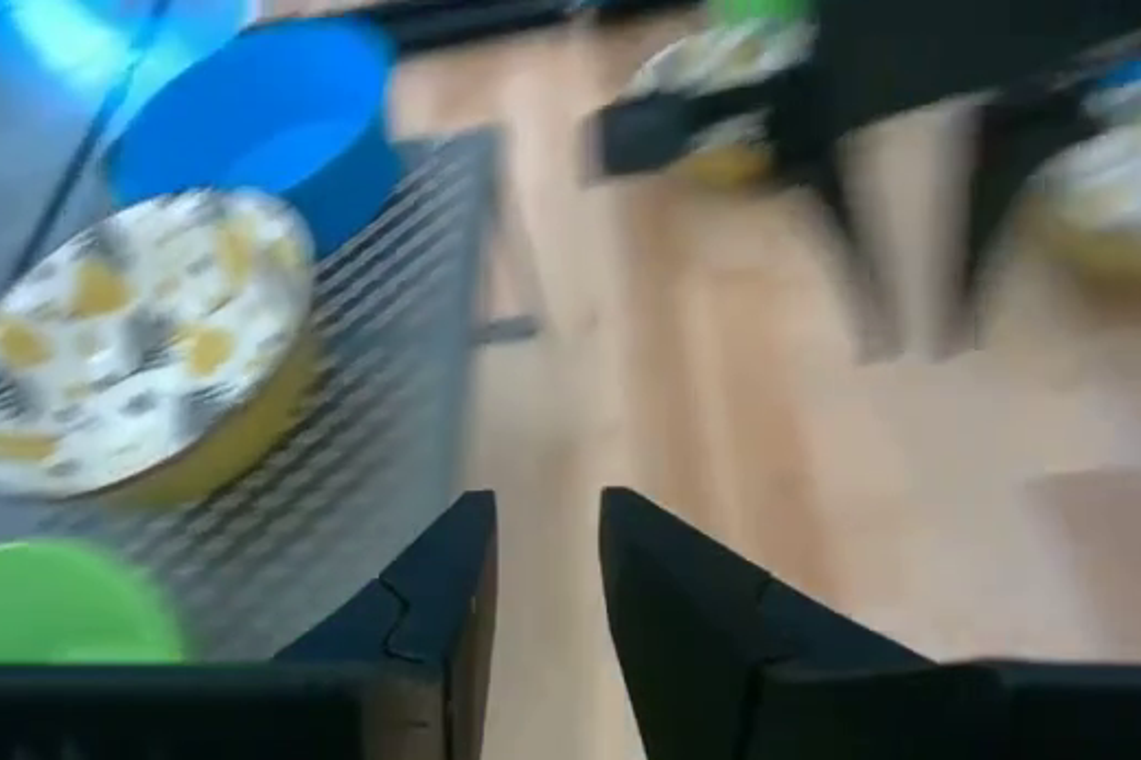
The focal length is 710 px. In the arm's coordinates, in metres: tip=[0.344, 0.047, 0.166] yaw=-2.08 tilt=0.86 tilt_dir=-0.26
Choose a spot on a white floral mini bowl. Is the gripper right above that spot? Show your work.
White floral mini bowl: pixel (136, 371)
Where the gripper would land: (662, 684)
Gap right in the image: about -0.172 m
Gap up in the image: about 0.099 m
Image right, in the arm's axes = (cos(yaw), sin(yaw)) = (cos(-2.08), sin(-2.08)) = (-0.487, -0.873)
Image up, in the arm's axes = (-sin(yaw), cos(yaw)) = (0.873, -0.487)
Move = gap right * image right + gap up * image up = -0.172 * (-0.487, -0.873) + 0.099 * (0.873, -0.487) = (0.170, 0.102) m
New position = tip + move = (0.344, 0.047) + (0.170, 0.102) = (0.514, 0.149) m
Distance to move = sqrt(0.170^2 + 0.102^2) = 0.198 m
Lined up (within 0.02 m)? 0.198 >= 0.02, so no
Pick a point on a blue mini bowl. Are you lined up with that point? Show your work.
Blue mini bowl: pixel (268, 119)
Where the gripper would land: (662, 684)
Gap right in the image: about -0.148 m
Gap up in the image: about 0.242 m
Image right, in the arm's axes = (cos(yaw), sin(yaw)) = (cos(-2.08), sin(-2.08)) = (-0.487, -0.873)
Image up, in the arm's axes = (-sin(yaw), cos(yaw)) = (0.873, -0.487)
Move = gap right * image right + gap up * image up = -0.148 * (-0.487, -0.873) + 0.242 * (0.873, -0.487) = (0.283, 0.011) m
New position = tip + move = (0.344, 0.047) + (0.283, 0.011) = (0.627, 0.058) m
Distance to move = sqrt(0.283^2 + 0.011^2) = 0.283 m
Lined up (within 0.02 m)? 0.283 >= 0.02, so no
